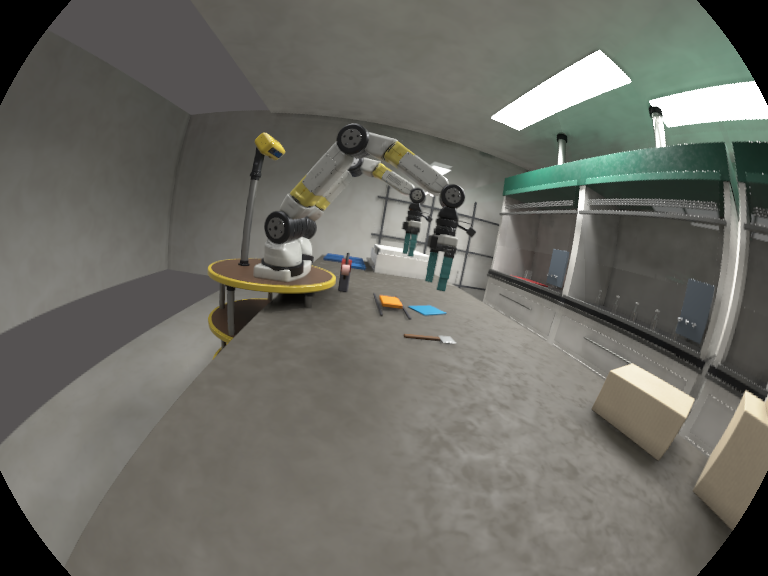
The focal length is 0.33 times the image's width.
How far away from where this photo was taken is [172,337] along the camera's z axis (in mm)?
1745

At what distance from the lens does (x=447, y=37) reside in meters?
1.402

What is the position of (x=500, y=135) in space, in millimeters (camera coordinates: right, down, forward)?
(1766, -2312, 3129)

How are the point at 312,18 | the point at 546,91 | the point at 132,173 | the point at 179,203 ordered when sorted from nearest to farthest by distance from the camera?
the point at 312,18 < the point at 546,91 < the point at 132,173 < the point at 179,203

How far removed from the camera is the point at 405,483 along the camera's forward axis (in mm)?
284

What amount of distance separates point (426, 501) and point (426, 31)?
2.727 meters

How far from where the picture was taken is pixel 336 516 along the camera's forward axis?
0.216 meters

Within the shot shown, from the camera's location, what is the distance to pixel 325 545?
0.565 feet

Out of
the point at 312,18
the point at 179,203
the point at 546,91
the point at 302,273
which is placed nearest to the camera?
the point at 302,273

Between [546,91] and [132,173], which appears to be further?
[132,173]

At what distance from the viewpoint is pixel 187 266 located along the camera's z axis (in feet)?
12.420

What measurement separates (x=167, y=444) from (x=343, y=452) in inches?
10.73

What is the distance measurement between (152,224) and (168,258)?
84.4cm

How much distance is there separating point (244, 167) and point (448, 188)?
13.888 feet

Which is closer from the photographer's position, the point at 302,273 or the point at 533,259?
the point at 302,273

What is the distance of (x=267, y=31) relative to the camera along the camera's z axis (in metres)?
1.364

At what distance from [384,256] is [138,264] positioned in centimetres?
414.2

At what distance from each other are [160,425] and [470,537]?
1.530ft

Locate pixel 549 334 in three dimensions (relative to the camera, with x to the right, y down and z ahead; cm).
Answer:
(165.3, 46.5, 216.4)

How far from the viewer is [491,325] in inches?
44.33

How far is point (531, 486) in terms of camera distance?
0.881ft

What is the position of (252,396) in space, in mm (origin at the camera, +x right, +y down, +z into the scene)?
(-243, 200, 401)

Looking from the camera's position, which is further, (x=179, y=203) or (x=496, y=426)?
(x=179, y=203)
